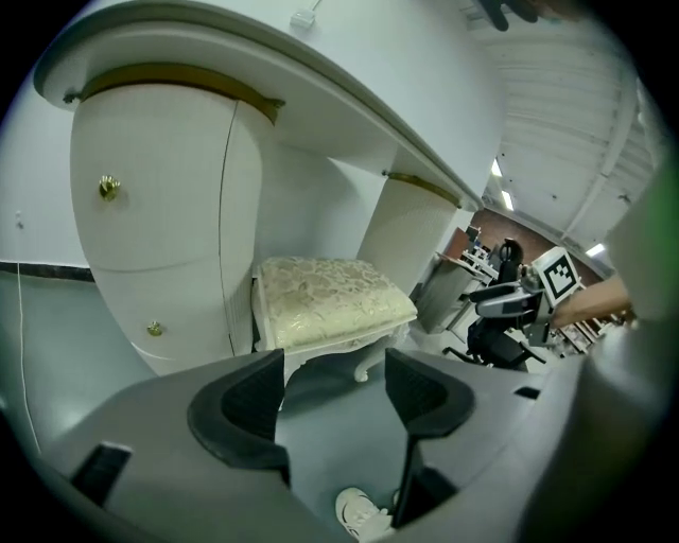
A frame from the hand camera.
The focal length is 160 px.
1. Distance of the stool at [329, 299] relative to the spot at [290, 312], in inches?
Roughly 3 in.
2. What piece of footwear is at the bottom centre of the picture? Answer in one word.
Shoe
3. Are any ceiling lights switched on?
Yes, they are lit.
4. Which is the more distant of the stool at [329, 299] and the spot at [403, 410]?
The stool at [329, 299].
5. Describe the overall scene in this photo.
A wide-angle view from a gripper shows a white desk or dressing table with gold trim and knobs, with a patterned cushioned stool tucked in front of it. On the right, a hand-held device with a black-and-white square marker is visible, with a cluttered work area and lit ceiling lights behind it. The floor is grey-green, and a white shoe shows at the bottom.
